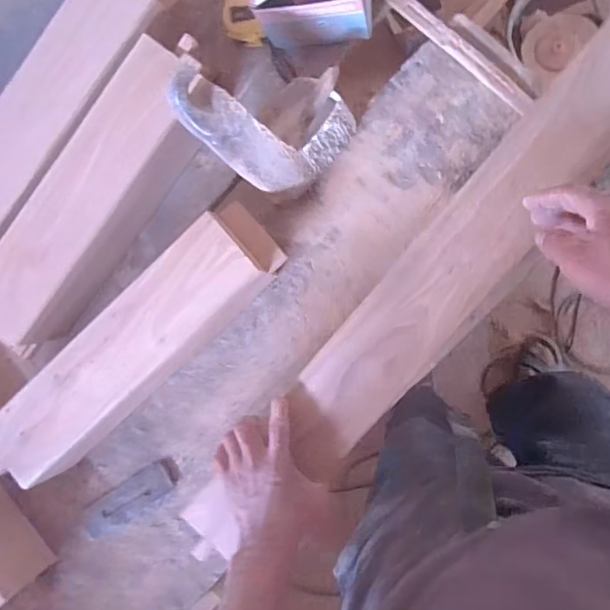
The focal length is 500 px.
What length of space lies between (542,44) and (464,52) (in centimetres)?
74.5

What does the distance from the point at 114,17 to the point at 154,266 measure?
1.044 feet

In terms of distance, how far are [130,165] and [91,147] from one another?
0.166ft

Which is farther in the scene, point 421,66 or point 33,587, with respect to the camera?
point 33,587

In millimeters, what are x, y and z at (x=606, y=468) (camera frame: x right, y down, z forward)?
(357, 193, 587)

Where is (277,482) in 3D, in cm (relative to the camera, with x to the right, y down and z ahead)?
(-2.8, 18.6, 53.2)

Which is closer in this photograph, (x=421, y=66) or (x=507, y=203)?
(x=507, y=203)

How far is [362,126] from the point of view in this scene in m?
0.66

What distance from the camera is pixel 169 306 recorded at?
0.61 metres

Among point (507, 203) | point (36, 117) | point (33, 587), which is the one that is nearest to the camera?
point (507, 203)

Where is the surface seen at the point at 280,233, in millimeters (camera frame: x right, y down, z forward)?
(-33, -99, 682)

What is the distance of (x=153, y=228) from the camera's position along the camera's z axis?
28.04 inches

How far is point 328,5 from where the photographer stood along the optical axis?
1.860ft

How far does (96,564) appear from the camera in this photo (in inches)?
29.58

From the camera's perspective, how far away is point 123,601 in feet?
2.47

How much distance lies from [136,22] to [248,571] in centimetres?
63.7

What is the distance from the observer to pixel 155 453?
72.3cm

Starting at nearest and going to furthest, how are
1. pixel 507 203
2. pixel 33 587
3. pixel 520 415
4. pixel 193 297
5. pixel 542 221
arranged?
pixel 542 221, pixel 507 203, pixel 193 297, pixel 33 587, pixel 520 415

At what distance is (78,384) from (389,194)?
0.47m

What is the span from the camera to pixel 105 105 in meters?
0.61

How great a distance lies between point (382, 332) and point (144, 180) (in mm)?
364

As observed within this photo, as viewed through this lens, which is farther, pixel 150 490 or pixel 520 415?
pixel 520 415

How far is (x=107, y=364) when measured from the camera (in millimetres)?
624
